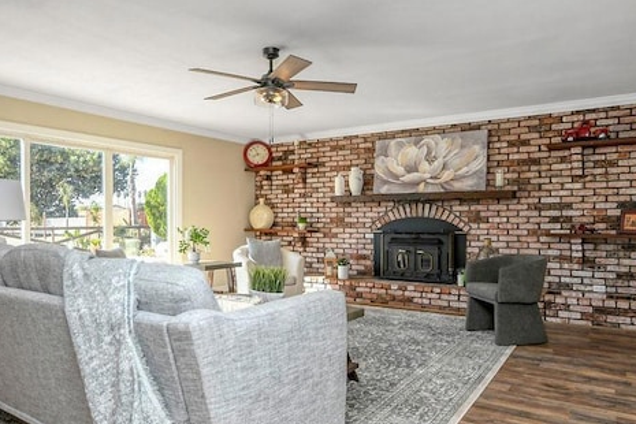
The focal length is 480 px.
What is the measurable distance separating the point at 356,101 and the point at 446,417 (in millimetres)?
3304

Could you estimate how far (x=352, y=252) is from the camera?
6.37 meters

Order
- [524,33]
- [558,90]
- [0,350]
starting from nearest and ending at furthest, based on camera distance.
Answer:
1. [0,350]
2. [524,33]
3. [558,90]

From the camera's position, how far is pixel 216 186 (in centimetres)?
656

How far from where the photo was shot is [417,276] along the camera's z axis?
5778 mm

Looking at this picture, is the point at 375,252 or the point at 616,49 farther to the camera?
the point at 375,252

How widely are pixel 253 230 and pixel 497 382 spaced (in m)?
4.62

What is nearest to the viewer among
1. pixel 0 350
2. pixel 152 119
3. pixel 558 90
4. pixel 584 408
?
pixel 0 350

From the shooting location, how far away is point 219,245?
6571mm

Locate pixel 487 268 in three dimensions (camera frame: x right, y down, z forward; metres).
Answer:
(1.58, 0.53, 4.52)

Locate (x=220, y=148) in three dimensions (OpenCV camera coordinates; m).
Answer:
(-1.36, -0.89, 6.66)

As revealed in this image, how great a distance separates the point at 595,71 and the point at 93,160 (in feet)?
16.1

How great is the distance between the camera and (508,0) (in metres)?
2.75

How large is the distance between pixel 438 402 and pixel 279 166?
457 cm

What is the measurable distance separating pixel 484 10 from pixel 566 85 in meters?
2.02

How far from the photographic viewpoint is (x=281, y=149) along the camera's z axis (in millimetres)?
7037

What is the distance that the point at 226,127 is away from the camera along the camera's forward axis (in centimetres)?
626

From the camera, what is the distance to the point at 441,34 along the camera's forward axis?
3.22 m

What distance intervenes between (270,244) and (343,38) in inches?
108

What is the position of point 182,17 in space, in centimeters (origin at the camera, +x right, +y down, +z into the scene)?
(-82, -118, 290)

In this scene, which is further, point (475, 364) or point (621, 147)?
point (621, 147)

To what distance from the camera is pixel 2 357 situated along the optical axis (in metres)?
2.11

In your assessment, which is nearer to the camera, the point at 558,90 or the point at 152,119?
the point at 558,90
